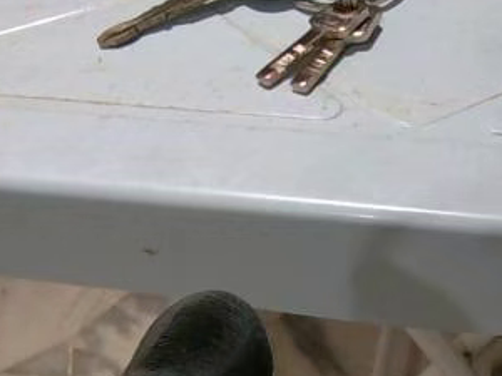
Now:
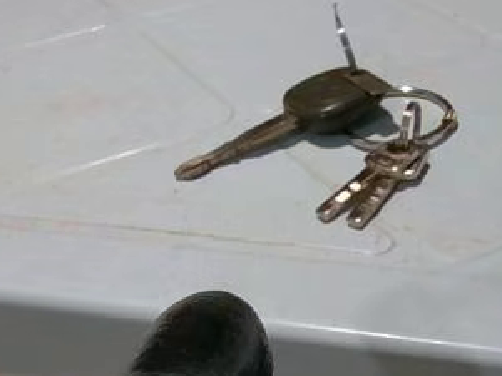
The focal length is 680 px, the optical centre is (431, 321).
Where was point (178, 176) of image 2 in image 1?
[101, 43]
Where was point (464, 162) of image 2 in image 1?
[420, 25]
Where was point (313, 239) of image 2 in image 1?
[254, 106]
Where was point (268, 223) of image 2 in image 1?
[204, 90]
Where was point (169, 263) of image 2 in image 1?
[94, 134]
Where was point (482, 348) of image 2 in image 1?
[439, 213]
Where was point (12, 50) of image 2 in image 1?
out of view
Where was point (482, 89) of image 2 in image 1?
out of view
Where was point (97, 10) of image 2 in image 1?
out of view
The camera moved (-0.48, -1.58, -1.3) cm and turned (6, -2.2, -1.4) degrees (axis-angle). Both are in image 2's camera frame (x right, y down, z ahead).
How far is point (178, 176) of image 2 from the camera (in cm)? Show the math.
Match in image 1: (101, 43)
Lens distortion: small
Without the rotation = (101, 43) rotated by (-6, 2.2, 1.4) degrees = (149, 120)
Parallax in y = 120 − 176 = -56 px
Pixels from centre = 120 − 321 = -201 px
Depth = (focal length × move down − pixels from centre × move ahead) ÷ parallax = (680 × (-1.58) − (-201) × (-1.3)) ÷ (-56) = (-1074.4 − 261.3) ÷ (-56) = -1335.7 ÷ (-56) = 23.9 cm
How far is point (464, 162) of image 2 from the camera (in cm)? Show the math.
Match in image 1: (420, 25)
Lens distortion: small
Without the rotation = (420, 25) rotated by (-6, 2.2, 1.4) degrees = (452, 106)
Parallax in y = 106 − 162 = -56 px
Pixels from centre = 106 − 321 = -215 px
Depth = (focal length × move down − pixels from centre × move ahead) ÷ parallax = (680 × (-1.58) − (-215) × (-1.3)) ÷ (-56) = (-1074.4 − 279.5) ÷ (-56) = -1353.9 ÷ (-56) = 24.2 cm
